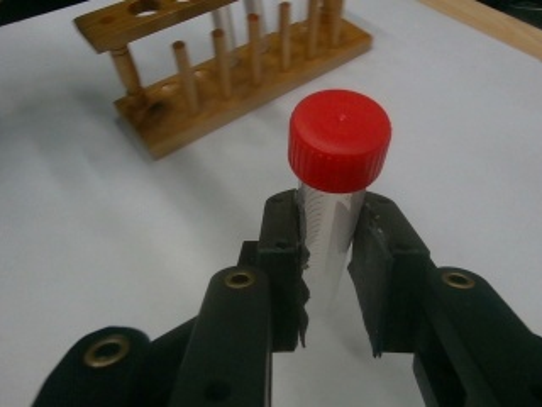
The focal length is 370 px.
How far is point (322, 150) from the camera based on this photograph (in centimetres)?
7.0

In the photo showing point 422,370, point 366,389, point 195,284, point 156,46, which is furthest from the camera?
point 156,46

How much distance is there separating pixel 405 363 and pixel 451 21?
0.372 metres

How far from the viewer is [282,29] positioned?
29.6cm

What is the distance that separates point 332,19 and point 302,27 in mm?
40

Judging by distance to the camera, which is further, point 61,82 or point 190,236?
point 61,82

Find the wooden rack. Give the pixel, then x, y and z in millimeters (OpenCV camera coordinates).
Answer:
(229, 77), at (-32, -99, 290)

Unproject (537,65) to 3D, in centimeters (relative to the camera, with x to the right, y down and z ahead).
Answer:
(26.1, -13.5, 34.4)

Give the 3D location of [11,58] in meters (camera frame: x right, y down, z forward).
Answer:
(-0.254, -0.142, 0.372)

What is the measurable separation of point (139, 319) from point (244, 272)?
16.7cm

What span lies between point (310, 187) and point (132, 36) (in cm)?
21.9

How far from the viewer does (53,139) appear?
0.998ft

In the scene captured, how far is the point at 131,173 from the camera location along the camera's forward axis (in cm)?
28.0

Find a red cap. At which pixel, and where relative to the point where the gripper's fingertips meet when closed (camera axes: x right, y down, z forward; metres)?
[339, 141], offset (-0.002, -0.018, -0.041)

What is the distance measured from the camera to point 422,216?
0.249m

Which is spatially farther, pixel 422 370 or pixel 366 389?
pixel 366 389

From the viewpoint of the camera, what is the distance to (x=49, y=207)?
0.265 meters

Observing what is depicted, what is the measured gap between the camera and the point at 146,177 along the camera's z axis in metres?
0.277

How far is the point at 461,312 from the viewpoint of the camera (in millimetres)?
61
